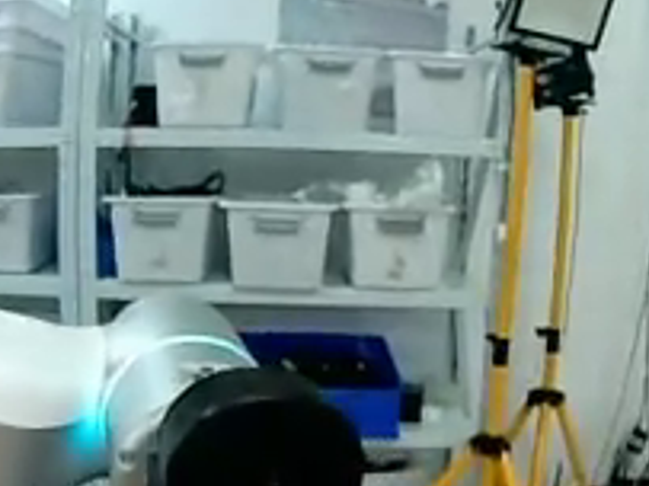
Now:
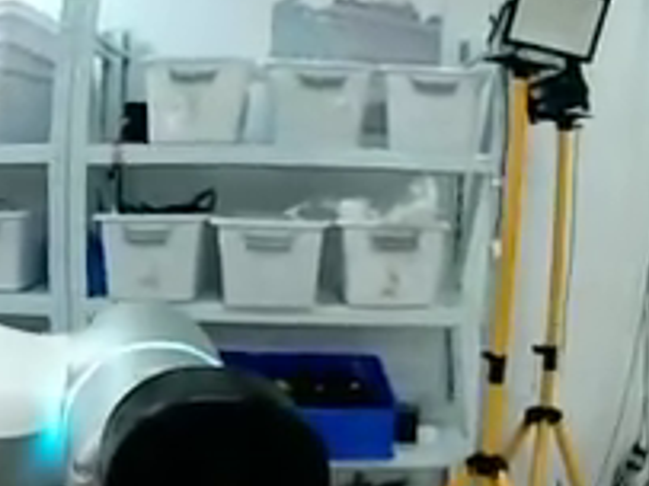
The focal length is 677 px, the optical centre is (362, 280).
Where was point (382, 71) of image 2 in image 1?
[389, 57]
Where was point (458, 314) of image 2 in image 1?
[463, 297]
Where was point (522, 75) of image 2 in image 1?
[528, 62]
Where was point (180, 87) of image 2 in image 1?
[189, 71]
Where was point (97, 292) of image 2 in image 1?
[107, 273]
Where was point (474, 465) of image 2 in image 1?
[477, 445]
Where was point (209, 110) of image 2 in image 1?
[218, 94]
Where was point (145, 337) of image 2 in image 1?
[177, 330]
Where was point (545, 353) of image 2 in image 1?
[548, 335]
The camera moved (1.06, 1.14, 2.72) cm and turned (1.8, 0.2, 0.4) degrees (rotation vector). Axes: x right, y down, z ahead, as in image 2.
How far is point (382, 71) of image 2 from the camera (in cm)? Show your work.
In image 1: (389, 57)
Lens distortion: too large to triangulate
Estimated depth ≈ 176.5 cm
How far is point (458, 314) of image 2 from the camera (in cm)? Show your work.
In image 1: (463, 297)
Lens distortion: small
With the camera's turn undone = (463, 297) rotated by (-1.8, -0.2, -0.4) degrees = (461, 318)
Disparity in y = 318 - 314 = 4 px, too small to triangulate
Estimated depth ≈ 183.7 cm
